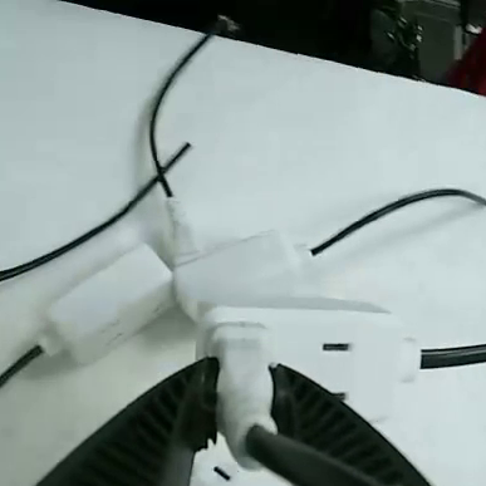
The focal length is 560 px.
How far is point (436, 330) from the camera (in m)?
0.27
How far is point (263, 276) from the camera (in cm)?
22.6
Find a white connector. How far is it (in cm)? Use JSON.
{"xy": [129, 291], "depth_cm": 24.2}
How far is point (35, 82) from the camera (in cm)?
30.1
